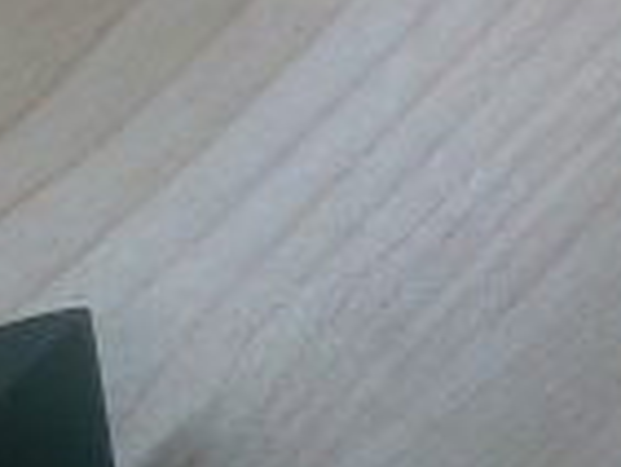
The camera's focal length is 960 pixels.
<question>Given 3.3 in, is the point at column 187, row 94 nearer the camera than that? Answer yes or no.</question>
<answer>no</answer>
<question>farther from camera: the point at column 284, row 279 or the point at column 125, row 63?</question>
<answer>the point at column 125, row 63</answer>
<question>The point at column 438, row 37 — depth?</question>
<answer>~6.0 in</answer>
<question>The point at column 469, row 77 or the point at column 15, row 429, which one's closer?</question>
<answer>the point at column 15, row 429</answer>
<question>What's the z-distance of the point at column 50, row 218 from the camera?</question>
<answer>~5.9 in</answer>
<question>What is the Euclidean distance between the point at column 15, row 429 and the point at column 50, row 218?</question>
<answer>~2.8 in</answer>
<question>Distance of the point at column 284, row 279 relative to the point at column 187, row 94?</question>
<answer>~1.4 in</answer>
